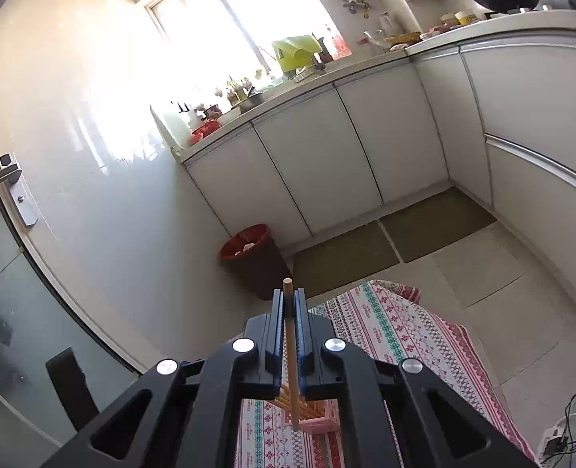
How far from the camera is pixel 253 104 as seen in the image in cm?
126.7

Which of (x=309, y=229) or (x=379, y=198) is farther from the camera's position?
(x=309, y=229)

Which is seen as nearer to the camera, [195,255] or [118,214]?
[118,214]

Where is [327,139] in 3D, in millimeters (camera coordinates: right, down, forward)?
(172, -414, 1022)

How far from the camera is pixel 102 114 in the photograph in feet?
2.138

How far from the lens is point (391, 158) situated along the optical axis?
104.4cm

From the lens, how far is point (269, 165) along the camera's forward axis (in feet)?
3.588

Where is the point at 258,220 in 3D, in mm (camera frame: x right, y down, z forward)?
(-148, -70, 1241)

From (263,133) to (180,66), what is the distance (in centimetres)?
106.9

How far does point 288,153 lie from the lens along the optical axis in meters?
1.060

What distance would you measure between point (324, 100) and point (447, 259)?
820 millimetres

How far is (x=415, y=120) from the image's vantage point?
0.935 m

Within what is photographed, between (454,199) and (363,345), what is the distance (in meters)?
0.986

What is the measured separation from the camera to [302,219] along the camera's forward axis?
48.47 inches

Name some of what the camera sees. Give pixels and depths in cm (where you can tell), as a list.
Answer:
- glass door [6,292]
- power strip [551,436]
- pink holder [320,421]: 27.7 cm

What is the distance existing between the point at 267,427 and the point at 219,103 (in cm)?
171.8

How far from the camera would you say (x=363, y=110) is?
94.2cm

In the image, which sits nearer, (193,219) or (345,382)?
(345,382)
